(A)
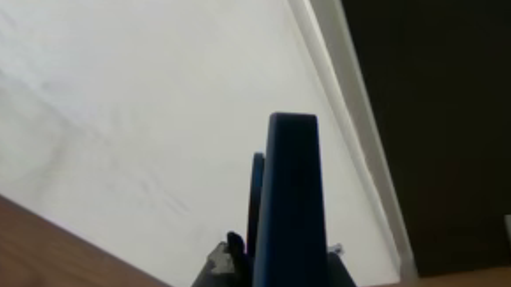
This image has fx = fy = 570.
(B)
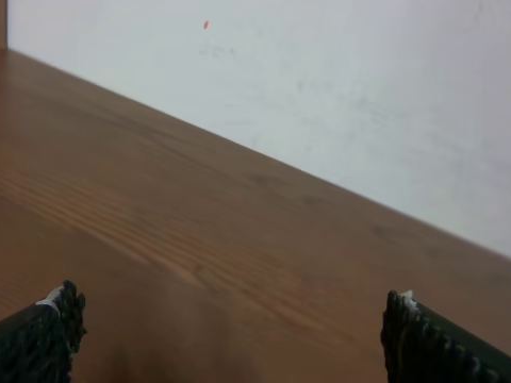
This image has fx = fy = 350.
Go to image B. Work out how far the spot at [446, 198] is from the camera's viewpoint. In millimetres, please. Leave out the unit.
615
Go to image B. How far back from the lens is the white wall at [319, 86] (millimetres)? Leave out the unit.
566
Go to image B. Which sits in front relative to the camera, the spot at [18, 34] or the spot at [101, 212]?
spot at [101, 212]
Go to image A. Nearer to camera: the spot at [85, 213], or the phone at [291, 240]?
phone at [291, 240]
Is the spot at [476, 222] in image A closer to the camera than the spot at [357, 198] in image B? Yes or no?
no
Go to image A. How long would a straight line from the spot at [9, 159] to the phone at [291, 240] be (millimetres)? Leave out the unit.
511
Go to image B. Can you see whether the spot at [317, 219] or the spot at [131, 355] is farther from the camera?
spot at [317, 219]
